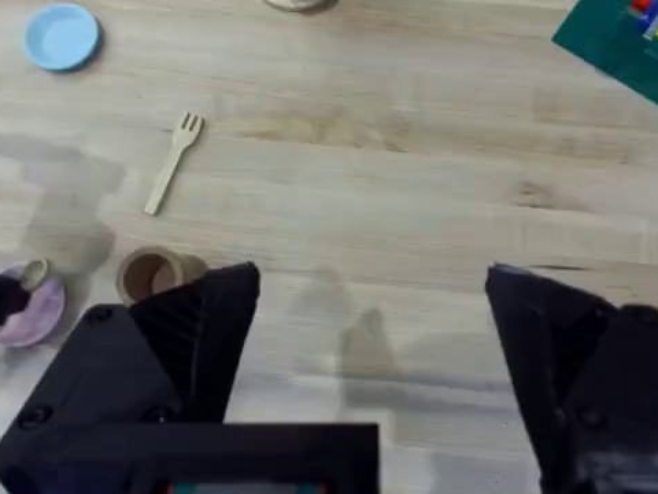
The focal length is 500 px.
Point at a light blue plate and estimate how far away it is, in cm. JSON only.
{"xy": [61, 36], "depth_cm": 53.7}
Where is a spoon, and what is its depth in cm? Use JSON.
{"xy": [34, 276], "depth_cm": 46.8}
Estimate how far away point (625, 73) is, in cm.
52.1
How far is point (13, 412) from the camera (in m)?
0.46
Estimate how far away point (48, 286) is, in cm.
47.1
